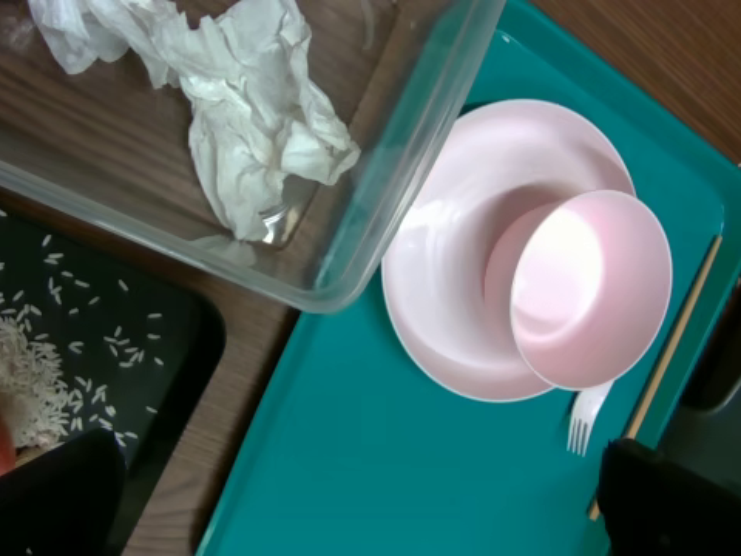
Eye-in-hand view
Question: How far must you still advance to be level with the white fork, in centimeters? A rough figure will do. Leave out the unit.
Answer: 22

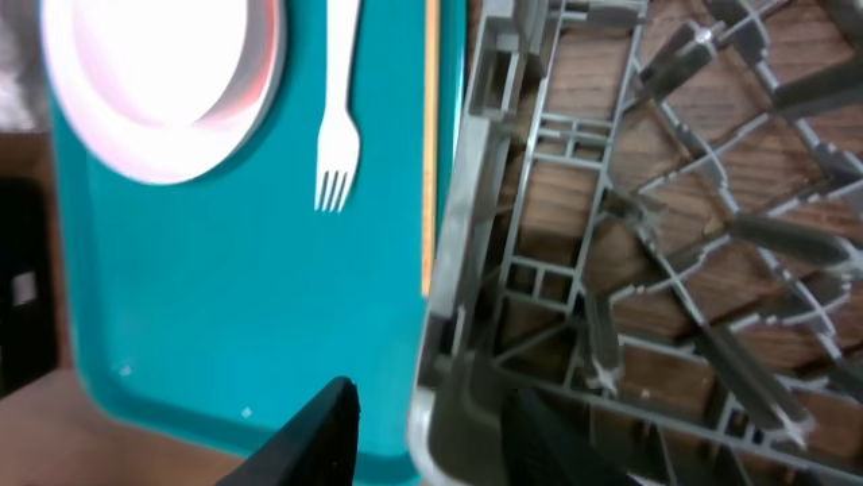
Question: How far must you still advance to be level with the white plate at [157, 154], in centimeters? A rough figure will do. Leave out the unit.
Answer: 22

